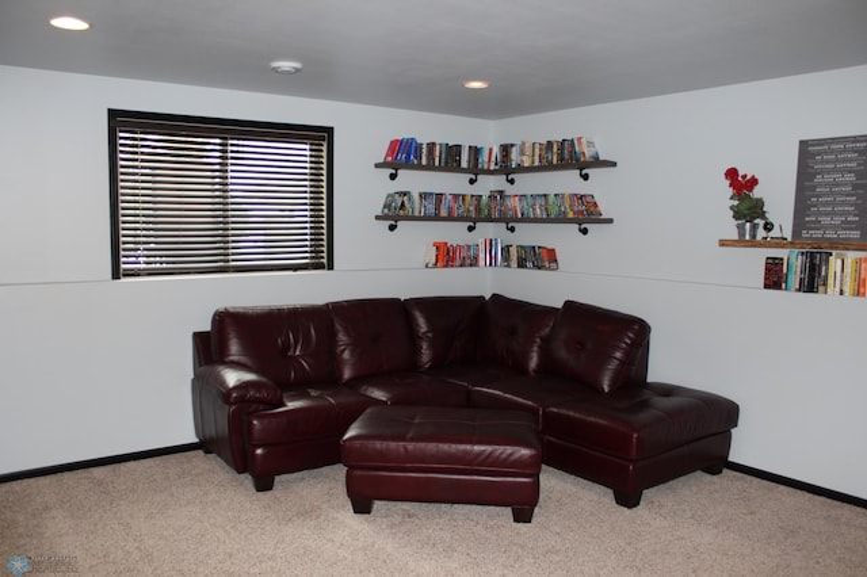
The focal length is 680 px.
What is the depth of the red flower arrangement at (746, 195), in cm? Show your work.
Opposite edges: (736, 167), (745, 221)
Physical span ≈ 32.3 cm
Apparent span = sqrt((745 - 736)^2 + (221 - 167)^2) = 55 px
Distance from the camera = focal length * physical span / apparent span = 680 * 32.3 / 55 = 399.3 cm
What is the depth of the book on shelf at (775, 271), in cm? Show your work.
Opposite edges: (774, 256), (773, 289)
Physical span ≈ 19.4 cm
Apparent span = sqrt((774 - 773)^2 + (289 - 256)^2) = 33 px
Distance from the camera = focal length * physical span / apparent span = 680 * 19.4 / 33 = 399.8 cm
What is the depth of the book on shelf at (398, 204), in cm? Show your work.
Opposite edges: (383, 203), (415, 203)
Physical span ≈ 25.0 cm
Apparent span = 415 - 383 = 32 px
Distance from the camera = focal length * physical span / apparent span = 680 * 25.0 / 32 = 531.2 cm
